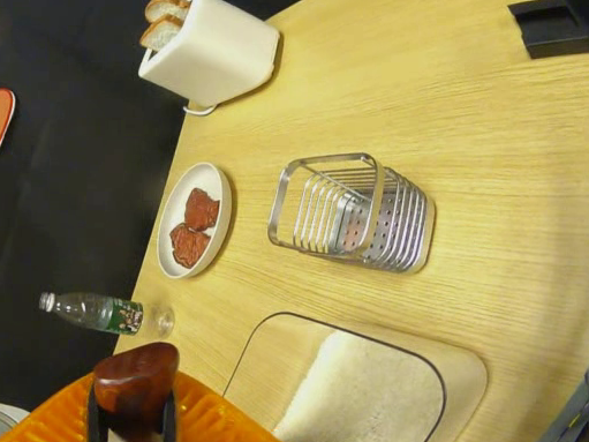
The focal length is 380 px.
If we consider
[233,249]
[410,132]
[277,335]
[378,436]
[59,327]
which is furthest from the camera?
[59,327]

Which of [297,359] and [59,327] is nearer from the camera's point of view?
[297,359]

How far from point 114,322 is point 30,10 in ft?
2.492

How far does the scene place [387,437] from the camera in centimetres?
23.8

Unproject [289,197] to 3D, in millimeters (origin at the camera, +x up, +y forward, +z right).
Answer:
(31, 446, -5)

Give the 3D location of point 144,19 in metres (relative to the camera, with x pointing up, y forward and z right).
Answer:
(0.548, 0.705, -0.301)

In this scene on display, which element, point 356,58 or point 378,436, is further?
point 356,58

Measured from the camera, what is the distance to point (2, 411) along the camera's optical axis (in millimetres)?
344

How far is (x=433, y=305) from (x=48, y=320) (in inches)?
28.61

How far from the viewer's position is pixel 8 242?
0.557 m

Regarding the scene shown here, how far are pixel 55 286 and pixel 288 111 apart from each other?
0.598m

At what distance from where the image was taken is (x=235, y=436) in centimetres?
9.5

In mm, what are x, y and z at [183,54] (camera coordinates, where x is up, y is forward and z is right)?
(252, 434, -129)

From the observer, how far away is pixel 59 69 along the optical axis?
1.951 ft

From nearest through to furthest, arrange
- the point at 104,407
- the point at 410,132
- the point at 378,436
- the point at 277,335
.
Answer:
the point at 104,407
the point at 378,436
the point at 410,132
the point at 277,335

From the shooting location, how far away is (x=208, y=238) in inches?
21.09

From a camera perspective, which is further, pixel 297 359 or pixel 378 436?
pixel 297 359

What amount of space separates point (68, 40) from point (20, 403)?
3.180 ft

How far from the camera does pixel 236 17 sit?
44.6cm

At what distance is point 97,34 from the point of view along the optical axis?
2.096ft

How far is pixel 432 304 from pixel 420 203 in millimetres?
86

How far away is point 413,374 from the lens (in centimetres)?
25.1

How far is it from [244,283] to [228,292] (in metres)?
0.036
